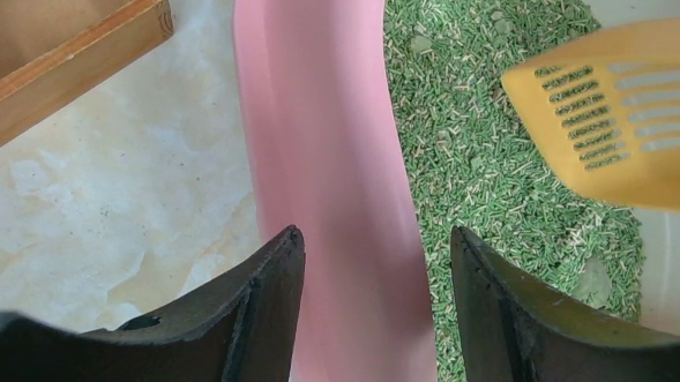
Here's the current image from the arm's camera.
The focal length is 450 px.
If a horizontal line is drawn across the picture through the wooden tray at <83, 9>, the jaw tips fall below it.
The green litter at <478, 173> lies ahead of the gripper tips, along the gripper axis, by 9.5 centimetres.
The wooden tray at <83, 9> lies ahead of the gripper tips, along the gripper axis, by 12.8 centimetres.
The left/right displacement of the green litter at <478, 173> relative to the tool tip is 5.9 centimetres right.
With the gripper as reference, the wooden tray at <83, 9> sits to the left.
